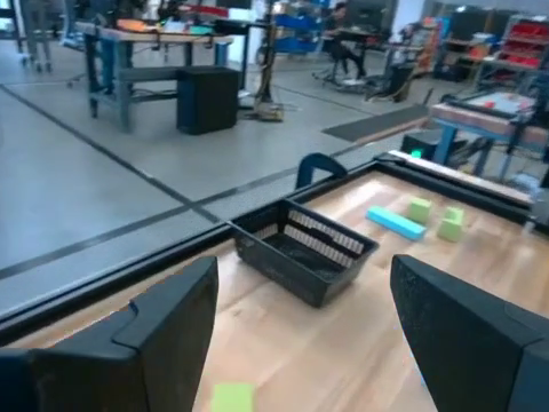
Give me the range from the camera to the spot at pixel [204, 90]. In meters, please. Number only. 3.35
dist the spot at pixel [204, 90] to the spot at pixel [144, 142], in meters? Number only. 0.71
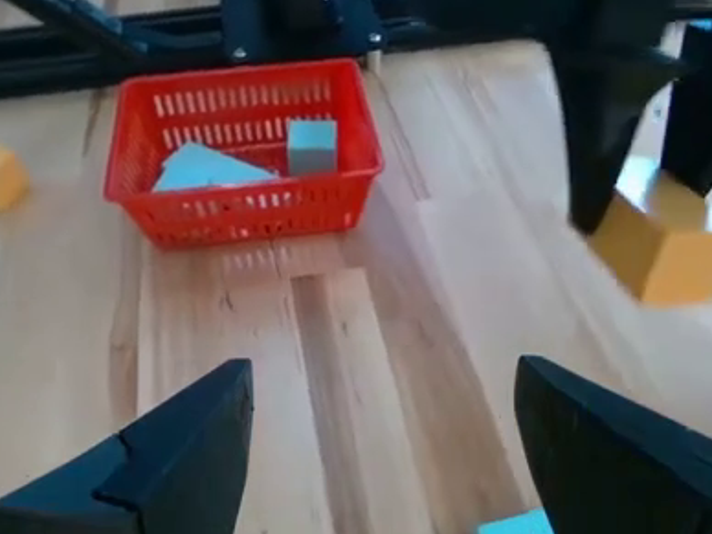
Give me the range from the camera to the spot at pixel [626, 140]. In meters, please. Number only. 0.21
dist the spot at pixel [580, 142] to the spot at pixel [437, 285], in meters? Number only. 0.15
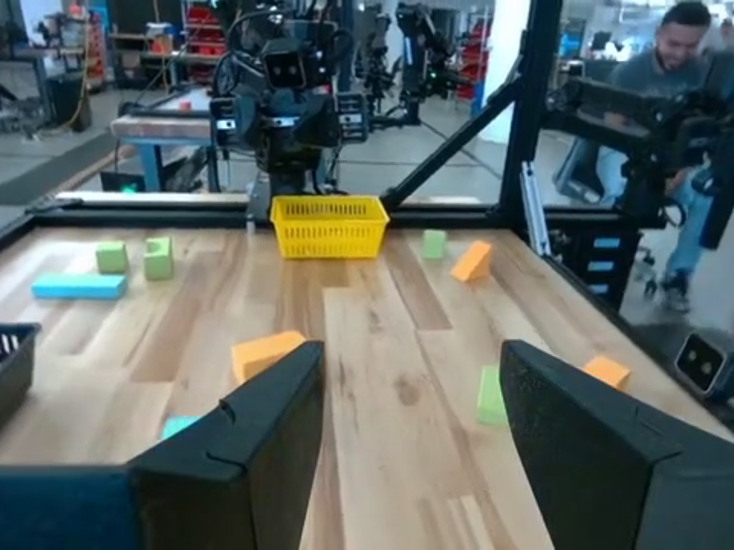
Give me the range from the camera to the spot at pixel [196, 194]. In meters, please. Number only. 0.86
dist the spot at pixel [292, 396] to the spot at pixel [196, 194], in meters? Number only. 0.85
